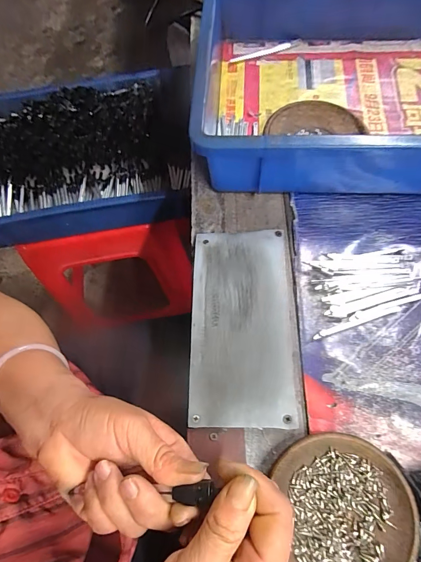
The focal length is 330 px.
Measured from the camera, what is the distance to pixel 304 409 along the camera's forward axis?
27.6 centimetres

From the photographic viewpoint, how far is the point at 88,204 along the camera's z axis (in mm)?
530

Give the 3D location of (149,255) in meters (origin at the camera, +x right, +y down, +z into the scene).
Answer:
(-0.113, -0.039, 0.642)

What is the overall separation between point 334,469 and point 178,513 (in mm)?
143

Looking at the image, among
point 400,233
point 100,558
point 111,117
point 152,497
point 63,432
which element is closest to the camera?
point 152,497

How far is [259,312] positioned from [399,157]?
192 millimetres

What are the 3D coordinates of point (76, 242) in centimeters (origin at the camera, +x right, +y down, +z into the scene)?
(-22.8, -5.7, 59.5)

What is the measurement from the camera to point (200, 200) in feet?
1.284

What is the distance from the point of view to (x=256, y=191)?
383 millimetres

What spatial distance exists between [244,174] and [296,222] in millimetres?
74

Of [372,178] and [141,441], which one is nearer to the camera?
[141,441]

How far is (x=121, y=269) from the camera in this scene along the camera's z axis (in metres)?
1.079

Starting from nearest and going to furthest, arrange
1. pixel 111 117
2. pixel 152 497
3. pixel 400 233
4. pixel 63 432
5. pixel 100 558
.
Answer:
1. pixel 152 497
2. pixel 63 432
3. pixel 100 558
4. pixel 400 233
5. pixel 111 117

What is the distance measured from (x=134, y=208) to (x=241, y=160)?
0.262 meters

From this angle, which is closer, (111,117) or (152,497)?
(152,497)

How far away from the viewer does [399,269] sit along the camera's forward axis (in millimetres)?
331

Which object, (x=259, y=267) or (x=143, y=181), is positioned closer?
(x=259, y=267)

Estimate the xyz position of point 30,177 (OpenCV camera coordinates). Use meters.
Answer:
(-0.312, -0.169, 0.626)

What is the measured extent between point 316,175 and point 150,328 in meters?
0.558

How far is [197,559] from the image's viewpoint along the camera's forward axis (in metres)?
0.144

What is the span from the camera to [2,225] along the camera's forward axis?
1.776 ft

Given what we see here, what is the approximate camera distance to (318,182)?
0.375 m

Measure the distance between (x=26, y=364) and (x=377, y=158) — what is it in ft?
1.191
